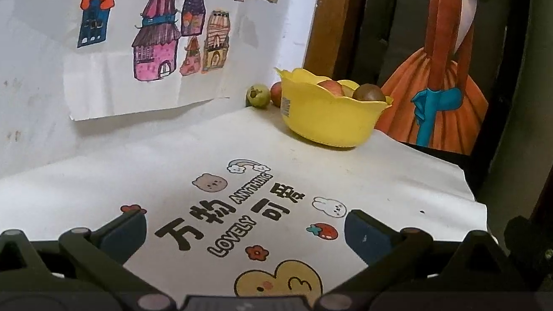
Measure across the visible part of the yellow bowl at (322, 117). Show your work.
Physical size ~ 16.6 cm
Edges: (282, 96), (374, 126)
Size in the image = sqrt((374 - 282)**2 + (126 - 96)**2) = 97 px
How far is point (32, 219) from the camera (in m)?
0.198
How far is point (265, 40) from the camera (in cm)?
68.2
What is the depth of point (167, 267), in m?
0.200
